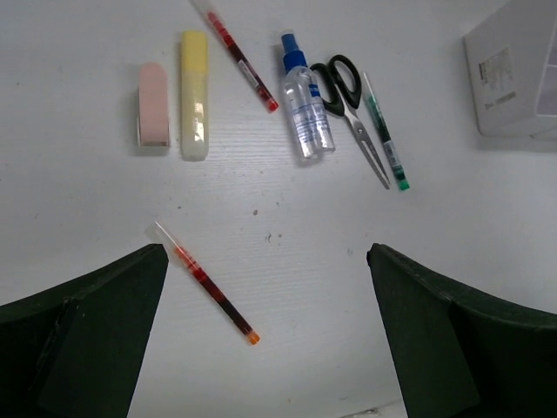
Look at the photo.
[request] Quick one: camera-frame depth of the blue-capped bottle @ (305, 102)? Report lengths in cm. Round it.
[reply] The depth is 33 cm.
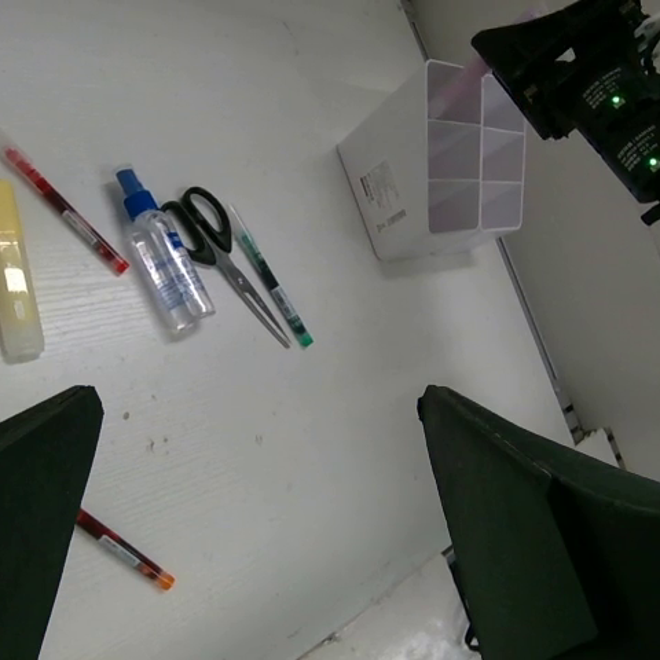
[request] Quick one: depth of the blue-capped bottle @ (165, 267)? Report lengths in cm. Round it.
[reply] The depth is 40 cm.
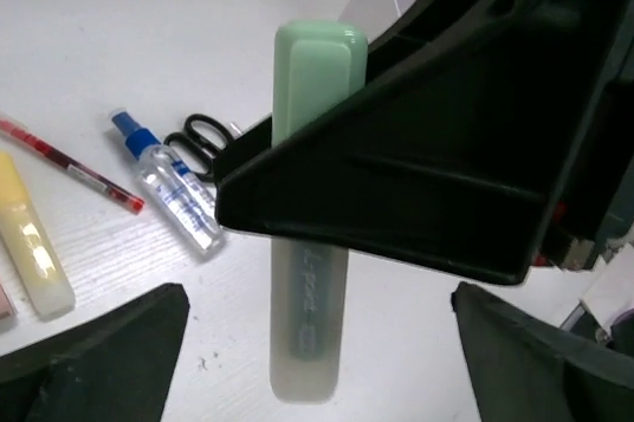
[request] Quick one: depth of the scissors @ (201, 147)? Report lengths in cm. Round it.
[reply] The depth is 40 cm.
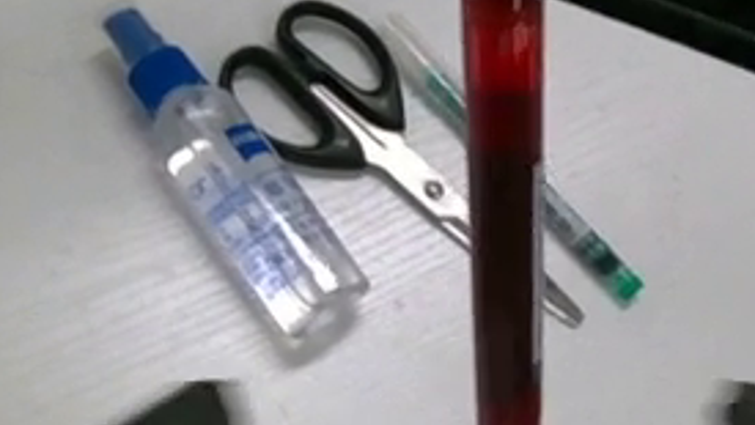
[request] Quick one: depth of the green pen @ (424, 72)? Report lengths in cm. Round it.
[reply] The depth is 41 cm.
